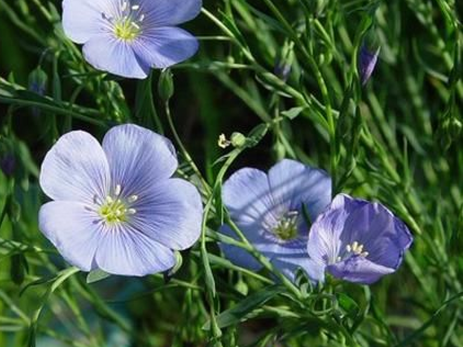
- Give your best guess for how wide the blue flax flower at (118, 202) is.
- 3.0 cm
